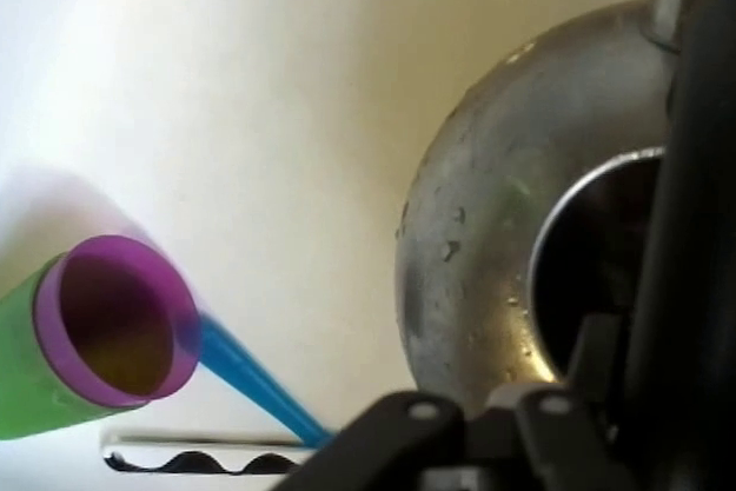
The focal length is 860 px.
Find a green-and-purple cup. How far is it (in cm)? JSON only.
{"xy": [44, 371], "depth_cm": 35.6}
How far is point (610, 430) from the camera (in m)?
0.129
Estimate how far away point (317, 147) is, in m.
0.380
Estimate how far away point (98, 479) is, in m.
0.466
